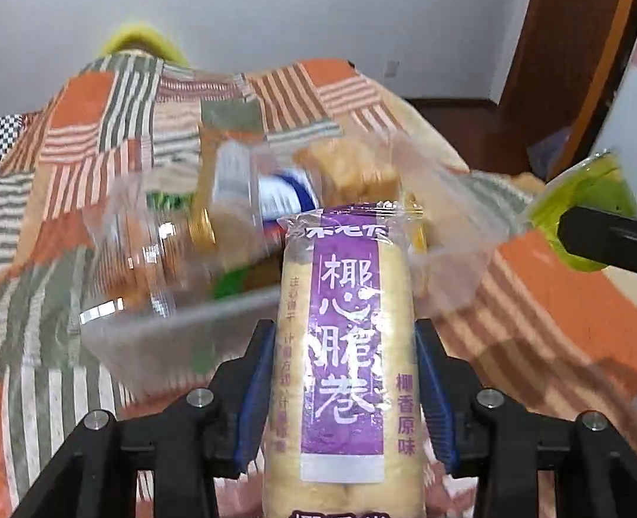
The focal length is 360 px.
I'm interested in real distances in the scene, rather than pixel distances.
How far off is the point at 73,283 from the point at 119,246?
140 mm

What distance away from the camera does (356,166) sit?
225 millimetres

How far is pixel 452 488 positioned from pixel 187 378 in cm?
16.5

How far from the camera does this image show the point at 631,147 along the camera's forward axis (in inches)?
32.54

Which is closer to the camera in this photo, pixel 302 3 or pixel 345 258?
pixel 345 258

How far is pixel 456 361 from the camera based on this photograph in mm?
88

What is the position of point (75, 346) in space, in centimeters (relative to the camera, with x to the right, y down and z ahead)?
(-19.2, 7.0, 23.2)

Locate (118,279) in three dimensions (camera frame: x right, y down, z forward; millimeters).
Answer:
(-103, 12, 167)

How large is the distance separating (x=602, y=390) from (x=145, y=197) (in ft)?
1.21

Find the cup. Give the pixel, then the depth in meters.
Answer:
(583, 192), 0.107 meters

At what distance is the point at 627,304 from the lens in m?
0.24

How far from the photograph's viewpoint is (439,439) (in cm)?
7.4

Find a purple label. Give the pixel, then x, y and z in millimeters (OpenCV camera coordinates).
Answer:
[344,387], at (7, 35, 94)

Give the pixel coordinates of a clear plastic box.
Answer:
[158, 328]

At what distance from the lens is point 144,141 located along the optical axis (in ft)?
1.60

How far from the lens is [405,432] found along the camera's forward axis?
8.7cm

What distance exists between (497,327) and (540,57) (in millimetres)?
2116

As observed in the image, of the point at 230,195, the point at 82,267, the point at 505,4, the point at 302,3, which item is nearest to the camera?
the point at 230,195

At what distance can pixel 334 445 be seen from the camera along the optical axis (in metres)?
0.09

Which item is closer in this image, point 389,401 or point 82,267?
point 389,401
